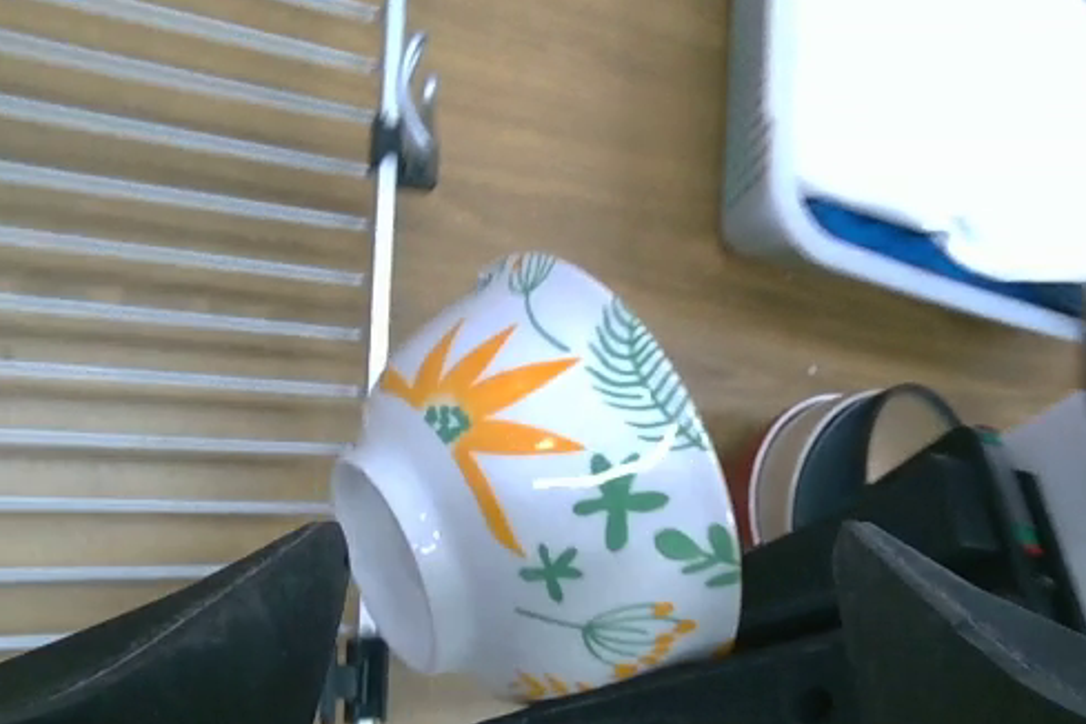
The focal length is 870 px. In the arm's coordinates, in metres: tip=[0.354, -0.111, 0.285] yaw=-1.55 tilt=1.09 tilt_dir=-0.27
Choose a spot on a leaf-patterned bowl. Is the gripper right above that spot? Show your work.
Leaf-patterned bowl: pixel (534, 507)
Going straight down, the gripper lands at: (518, 546)
Error right in the picture ~ 0.002 m
Error up in the picture ~ 0.007 m
Picture right, in the arm's axes = (cos(yaw), sin(yaw)) = (cos(-1.55), sin(-1.55)) = (0.021, -1.000)
Picture up, in the arm's axes = (-sin(yaw), cos(yaw)) = (1.000, 0.021)
Move = error right * picture right + error up * picture up = 0.002 * (0.021, -1.000) + 0.007 * (1.000, 0.021) = (0.007, -0.002) m
Target = tip + move = (0.354, -0.111) + (0.007, -0.002) = (0.361, -0.113) m
Distance to move = sqrt(0.007**2 + (-0.002)**2) = 0.007 m
Lined up (within 0.02 m)? 0.007 < 0.02, so yes
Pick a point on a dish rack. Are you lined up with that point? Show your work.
Dish rack: pixel (172, 103)
Going straight down, the gripper lands at: (518, 546)
Error right in the picture ~ -0.072 m
Error up in the picture ~ 0.191 m
Picture right, in the arm's axes = (cos(yaw), sin(yaw)) = (cos(-1.55), sin(-1.55)) = (0.021, -1.000)
Picture up, in the arm's axes = (-sin(yaw), cos(yaw)) = (1.000, 0.021)
Move = error right * picture right + error up * picture up = -0.072 * (0.021, -1.000) + 0.191 * (1.000, 0.021) = (0.189, 0.076) m
Target = tip + move = (0.354, -0.111) + (0.189, 0.076) = (0.543, -0.035) m
Distance to move = sqrt(0.189**2 + 0.076**2) = 0.204 m
Lined up (within 0.02 m)? 0.204 >= 0.02, so no
